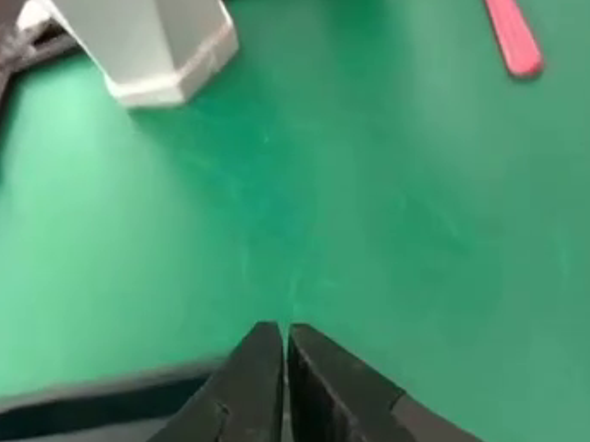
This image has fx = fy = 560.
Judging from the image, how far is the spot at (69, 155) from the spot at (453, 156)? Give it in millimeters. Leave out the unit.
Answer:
335
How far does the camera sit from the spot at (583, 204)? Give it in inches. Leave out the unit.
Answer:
12.1
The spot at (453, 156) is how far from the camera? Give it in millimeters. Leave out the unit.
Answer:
353
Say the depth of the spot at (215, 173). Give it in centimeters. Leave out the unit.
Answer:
41.4
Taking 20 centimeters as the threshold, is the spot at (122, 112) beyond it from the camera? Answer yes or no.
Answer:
Yes.
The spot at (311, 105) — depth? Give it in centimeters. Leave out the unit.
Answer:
42.1
